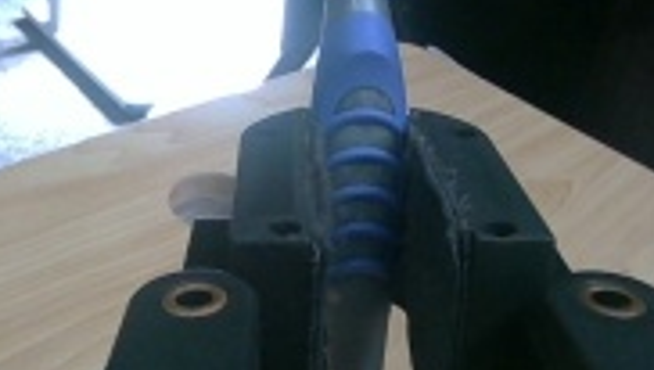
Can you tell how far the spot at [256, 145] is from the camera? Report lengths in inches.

3.9

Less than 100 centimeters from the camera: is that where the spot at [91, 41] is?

No

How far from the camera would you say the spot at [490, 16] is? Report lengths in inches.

58.7

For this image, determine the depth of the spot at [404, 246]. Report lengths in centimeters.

10.0

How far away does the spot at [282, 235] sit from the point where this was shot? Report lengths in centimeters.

7.9

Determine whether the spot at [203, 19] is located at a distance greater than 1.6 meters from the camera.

Yes

